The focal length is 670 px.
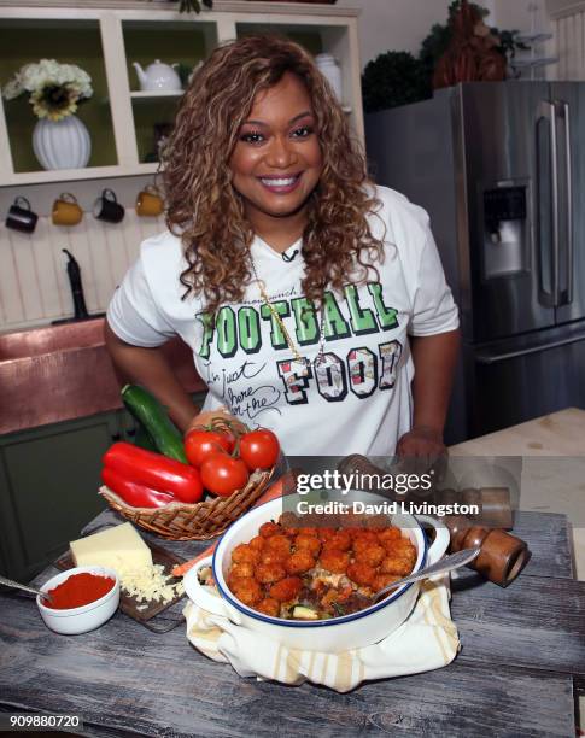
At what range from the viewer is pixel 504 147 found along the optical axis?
265 centimetres

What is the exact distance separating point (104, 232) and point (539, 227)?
1.83 meters

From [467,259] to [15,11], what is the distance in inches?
72.5

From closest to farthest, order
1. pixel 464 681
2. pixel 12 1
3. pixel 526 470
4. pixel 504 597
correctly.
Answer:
pixel 464 681 → pixel 504 597 → pixel 526 470 → pixel 12 1

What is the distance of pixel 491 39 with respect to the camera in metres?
2.80

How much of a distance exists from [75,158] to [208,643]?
2.17 m

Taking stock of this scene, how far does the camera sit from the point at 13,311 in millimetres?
2732

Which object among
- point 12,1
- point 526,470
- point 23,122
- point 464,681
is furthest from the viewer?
point 23,122

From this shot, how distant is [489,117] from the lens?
2.61 meters

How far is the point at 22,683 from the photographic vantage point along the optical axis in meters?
0.73

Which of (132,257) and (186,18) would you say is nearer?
(186,18)

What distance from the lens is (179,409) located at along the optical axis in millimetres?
1603

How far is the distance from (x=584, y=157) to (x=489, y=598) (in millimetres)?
2573

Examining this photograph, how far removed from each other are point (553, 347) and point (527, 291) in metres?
0.29

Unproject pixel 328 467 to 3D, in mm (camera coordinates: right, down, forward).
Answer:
(67, 181, 1234)

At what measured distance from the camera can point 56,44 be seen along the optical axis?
103 inches

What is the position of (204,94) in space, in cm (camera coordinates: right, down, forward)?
(-17, -53, 129)

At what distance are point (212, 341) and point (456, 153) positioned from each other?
1.67m

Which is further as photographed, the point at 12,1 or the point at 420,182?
the point at 420,182

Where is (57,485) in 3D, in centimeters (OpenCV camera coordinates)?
(-78, 39, 223)

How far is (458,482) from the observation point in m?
1.01

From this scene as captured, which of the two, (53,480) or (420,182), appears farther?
(420,182)

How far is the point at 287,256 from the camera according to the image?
4.57ft
